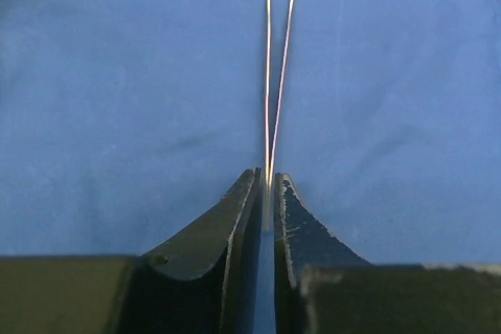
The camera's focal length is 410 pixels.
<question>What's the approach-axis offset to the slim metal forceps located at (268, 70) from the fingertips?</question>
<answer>5.4 centimeters.</answer>
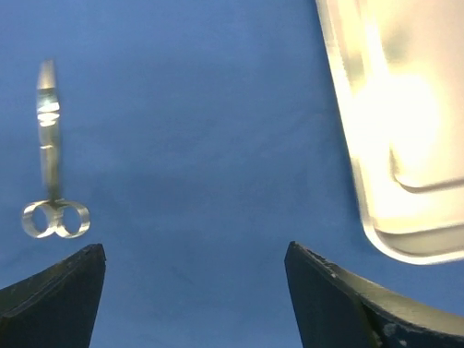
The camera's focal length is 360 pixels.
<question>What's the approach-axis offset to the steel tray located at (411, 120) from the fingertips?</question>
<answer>10.8 centimeters.</answer>
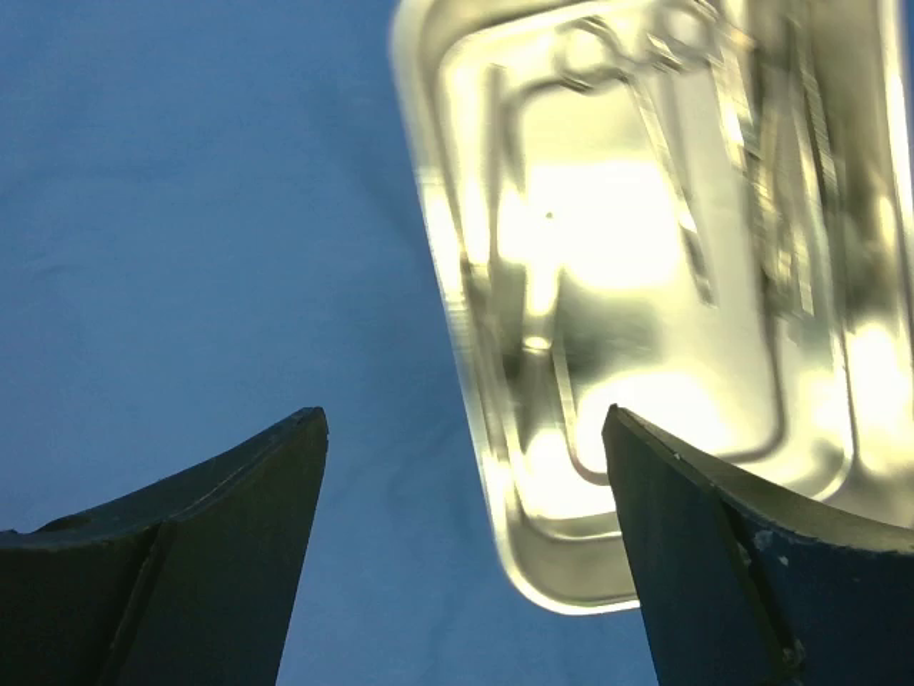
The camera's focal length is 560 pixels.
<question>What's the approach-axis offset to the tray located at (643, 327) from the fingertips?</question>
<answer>7.8 centimeters.</answer>
